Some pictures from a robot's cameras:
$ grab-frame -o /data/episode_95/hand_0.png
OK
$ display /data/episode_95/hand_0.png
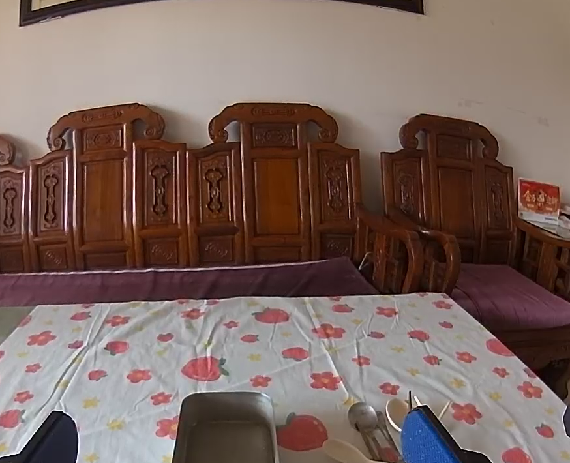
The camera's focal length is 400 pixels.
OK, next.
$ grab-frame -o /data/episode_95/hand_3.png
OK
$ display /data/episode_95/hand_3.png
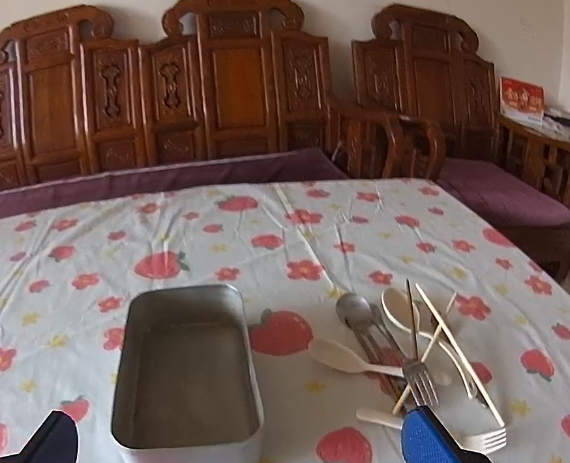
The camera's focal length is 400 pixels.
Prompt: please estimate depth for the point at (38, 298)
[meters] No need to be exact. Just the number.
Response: 0.5

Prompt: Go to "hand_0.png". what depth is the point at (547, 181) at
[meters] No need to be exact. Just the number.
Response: 1.8

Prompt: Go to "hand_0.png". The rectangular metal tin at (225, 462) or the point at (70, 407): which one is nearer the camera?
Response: rectangular metal tin at (225, 462)

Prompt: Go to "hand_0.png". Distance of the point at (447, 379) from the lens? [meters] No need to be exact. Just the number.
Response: 0.6

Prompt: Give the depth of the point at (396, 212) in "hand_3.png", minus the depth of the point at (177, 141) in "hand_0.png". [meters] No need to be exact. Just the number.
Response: -0.8

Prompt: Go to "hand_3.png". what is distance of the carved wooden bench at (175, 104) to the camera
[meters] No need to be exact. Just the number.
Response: 1.4

